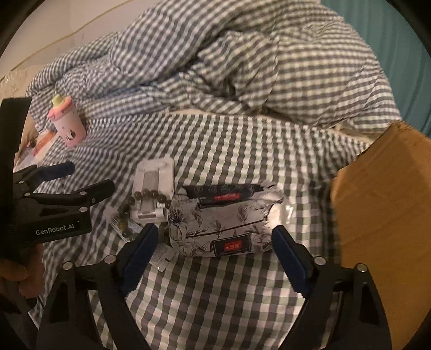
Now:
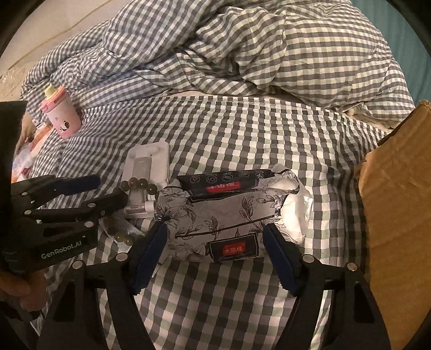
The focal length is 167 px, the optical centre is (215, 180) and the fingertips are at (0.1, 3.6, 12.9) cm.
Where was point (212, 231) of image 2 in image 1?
[216, 231]
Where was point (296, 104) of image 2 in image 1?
[286, 123]
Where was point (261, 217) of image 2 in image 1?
[253, 221]
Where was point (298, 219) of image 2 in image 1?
[281, 223]
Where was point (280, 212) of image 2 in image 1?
[267, 218]
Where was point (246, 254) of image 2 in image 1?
[241, 250]
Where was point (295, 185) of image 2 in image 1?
[280, 197]
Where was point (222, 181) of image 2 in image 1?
[221, 192]
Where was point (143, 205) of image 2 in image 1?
[154, 211]
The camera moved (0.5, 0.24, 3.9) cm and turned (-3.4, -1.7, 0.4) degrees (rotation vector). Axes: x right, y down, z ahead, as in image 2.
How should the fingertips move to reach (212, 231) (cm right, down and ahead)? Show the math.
Same point in image 1: (216, 231)
Lens distortion: too large to triangulate
Depth: about 12.0 cm
Right of the camera: about -0.3 cm
Down from the camera: about 3.8 cm
Offset = (right, down, depth) - fingertips = (-0.3, 3.8, 12.0) - (0.1, 3.6, 12.9) = (-0.4, 0.2, -0.9) cm
Would closing now pinch that exact spot? yes
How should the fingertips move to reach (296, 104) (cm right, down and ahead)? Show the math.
Same point in image 1: (286, 123)
Lens distortion: too large to triangulate
Depth: about 24.6 cm
Right of the camera: about 14.3 cm
Down from the camera: about -13.5 cm
Offset = (right, down, depth) - fingertips = (14.3, -13.5, 24.6) - (0.1, 3.6, 12.9) = (14.2, -17.1, 11.7) cm
Would closing now pinch that exact spot? no
